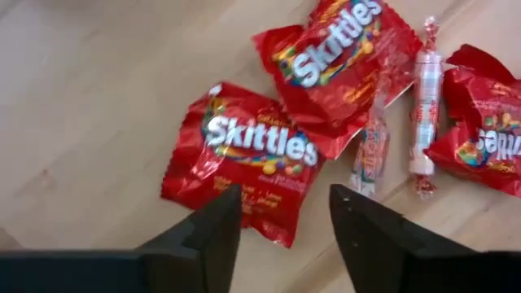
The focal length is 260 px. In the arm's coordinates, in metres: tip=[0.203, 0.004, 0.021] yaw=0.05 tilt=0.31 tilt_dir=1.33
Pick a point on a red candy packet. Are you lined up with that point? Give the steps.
Red candy packet: at (242, 146)
Going straight down, the gripper lands at: (280, 186)
Gap right in the picture ≈ -0.018 m
Gap up in the picture ≈ 0.019 m
Picture right, in the arm's axes = (cos(yaw), sin(yaw)) = (cos(0.05), sin(0.05)) = (0.999, 0.050)
Picture up, in the arm's axes = (-sin(yaw), cos(yaw)) = (-0.050, 0.999)
Move = gap right × picture right + gap up × picture up = -0.018 × (0.999, 0.050) + 0.019 × (-0.050, 0.999) = (-0.019, 0.018) m
Goal = tip + move = (0.203, 0.004) + (-0.019, 0.018) = (0.184, 0.022) m
Length of the move = √((-0.019)² + 0.018²) = 0.026 m
Lined up (within 0.02 m)? 0.026 ≥ 0.02, so no
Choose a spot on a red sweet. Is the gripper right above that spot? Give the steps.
Red sweet: at (476, 151)
Going straight down, the gripper lands at: (280, 186)
Gap right in the picture ≈ 0.095 m
Gap up in the picture ≈ 0.016 m
Picture right, in the arm's axes = (cos(yaw), sin(yaw)) = (cos(0.05), sin(0.05)) = (0.999, 0.050)
Picture up, in the arm's axes = (-sin(yaw), cos(yaw)) = (-0.050, 0.999)
Move = gap right × picture right + gap up × picture up = 0.095 × (0.999, 0.050) + 0.016 × (-0.050, 0.999) = (0.094, 0.021) m
Goal = tip + move = (0.203, 0.004) + (0.094, 0.021) = (0.297, 0.025) m
Length of the move = √(0.094² + 0.021²) = 0.096 m
Lined up (within 0.02 m)? 0.096 ≥ 0.02, so no
